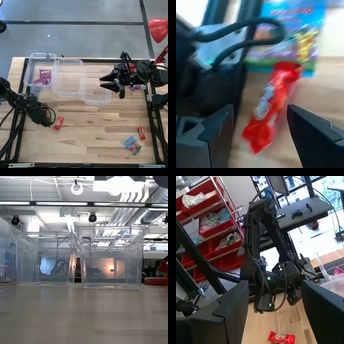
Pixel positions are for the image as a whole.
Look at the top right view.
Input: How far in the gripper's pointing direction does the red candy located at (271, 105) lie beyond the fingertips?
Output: approximately 0.023 m
